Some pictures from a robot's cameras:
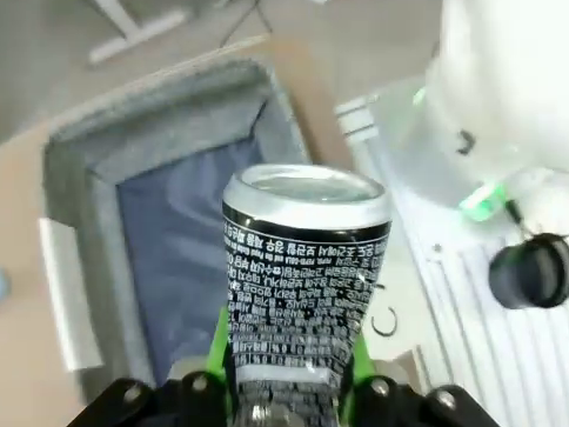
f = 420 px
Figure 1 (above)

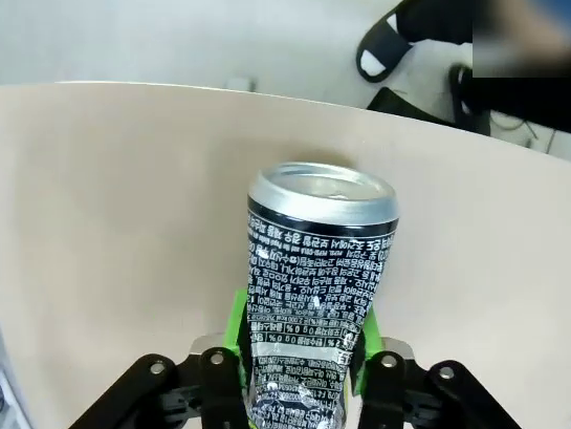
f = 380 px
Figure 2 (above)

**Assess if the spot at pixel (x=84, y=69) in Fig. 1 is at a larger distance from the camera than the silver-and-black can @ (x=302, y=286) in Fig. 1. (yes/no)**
yes

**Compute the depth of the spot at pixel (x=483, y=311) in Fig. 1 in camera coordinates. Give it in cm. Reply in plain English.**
Looking through the camera, the spot at pixel (x=483, y=311) in Fig. 1 is about 41.7 cm away.

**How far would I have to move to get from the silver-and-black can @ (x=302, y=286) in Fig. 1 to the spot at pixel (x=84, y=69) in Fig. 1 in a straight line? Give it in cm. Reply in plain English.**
A string stretched from the silver-and-black can @ (x=302, y=286) in Fig. 1 to the spot at pixel (x=84, y=69) in Fig. 1 would measure 152.0 cm.

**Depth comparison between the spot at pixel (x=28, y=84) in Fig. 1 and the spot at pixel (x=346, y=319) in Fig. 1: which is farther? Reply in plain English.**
Of the spot at pixel (x=28, y=84) in Fig. 1 and the spot at pixel (x=346, y=319) in Fig. 1, the more remote from the camera is the spot at pixel (x=28, y=84) in Fig. 1.

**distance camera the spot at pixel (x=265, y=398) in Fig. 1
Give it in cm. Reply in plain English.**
The estimated depth of the spot at pixel (x=265, y=398) in Fig. 1 from the camera is 11.7 cm.

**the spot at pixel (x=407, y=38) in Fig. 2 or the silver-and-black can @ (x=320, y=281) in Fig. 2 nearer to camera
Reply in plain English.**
Measured from the camera, the closer of the spot at pixel (x=407, y=38) in Fig. 2 and the silver-and-black can @ (x=320, y=281) in Fig. 2 is the silver-and-black can @ (x=320, y=281) in Fig. 2.

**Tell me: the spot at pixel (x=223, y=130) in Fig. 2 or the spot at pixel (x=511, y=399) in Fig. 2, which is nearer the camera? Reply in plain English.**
The nearer to the camera, of the spot at pixel (x=223, y=130) in Fig. 2 and the spot at pixel (x=511, y=399) in Fig. 2, is the spot at pixel (x=223, y=130) in Fig. 2.

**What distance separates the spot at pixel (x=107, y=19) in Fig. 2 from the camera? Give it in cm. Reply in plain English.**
The spot at pixel (x=107, y=19) in Fig. 2 sits 77.9 cm from the camera.

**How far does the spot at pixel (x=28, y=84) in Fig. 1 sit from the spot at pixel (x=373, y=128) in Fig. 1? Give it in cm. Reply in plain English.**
The spot at pixel (x=373, y=128) in Fig. 1 and the spot at pixel (x=28, y=84) in Fig. 1 sit about 145.7 cm from each other.

